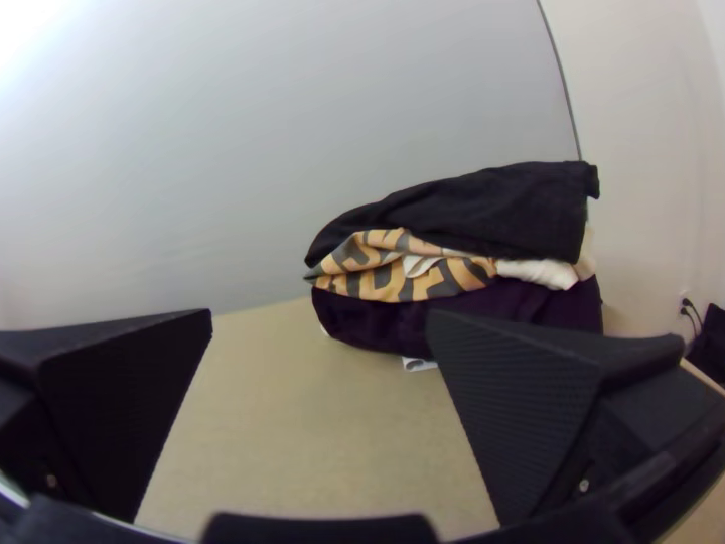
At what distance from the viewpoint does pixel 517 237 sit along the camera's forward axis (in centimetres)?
27.5

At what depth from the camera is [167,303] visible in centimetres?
70.0

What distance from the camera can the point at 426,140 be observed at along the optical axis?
0.633m

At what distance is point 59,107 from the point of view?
0.524 meters

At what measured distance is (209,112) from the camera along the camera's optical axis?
22.82 inches

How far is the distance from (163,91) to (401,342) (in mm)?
657

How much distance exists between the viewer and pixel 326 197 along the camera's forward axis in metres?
0.654

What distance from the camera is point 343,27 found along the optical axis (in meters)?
0.545

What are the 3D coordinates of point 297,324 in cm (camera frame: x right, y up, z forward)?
(-9.7, -8.1, 51.4)

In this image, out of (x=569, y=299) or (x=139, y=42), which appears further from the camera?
(x=139, y=42)

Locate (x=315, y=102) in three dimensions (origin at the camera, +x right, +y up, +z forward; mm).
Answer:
(-84, 319, 593)

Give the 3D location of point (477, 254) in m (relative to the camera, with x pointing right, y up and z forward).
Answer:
(0.105, 0.014, 0.304)

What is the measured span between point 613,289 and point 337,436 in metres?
0.404

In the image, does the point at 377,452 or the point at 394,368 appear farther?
the point at 394,368

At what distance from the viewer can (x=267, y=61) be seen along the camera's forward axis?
55.7 centimetres

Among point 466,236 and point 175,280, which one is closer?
point 466,236

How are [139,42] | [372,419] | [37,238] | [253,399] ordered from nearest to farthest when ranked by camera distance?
[372,419], [253,399], [139,42], [37,238]

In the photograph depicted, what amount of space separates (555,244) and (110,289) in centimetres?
88.2

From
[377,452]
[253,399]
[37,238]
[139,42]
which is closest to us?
[377,452]

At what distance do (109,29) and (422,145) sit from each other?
0.767 metres

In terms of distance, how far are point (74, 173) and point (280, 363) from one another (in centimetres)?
68.9

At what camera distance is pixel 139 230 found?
2.112 ft

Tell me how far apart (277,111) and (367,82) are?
0.182 meters
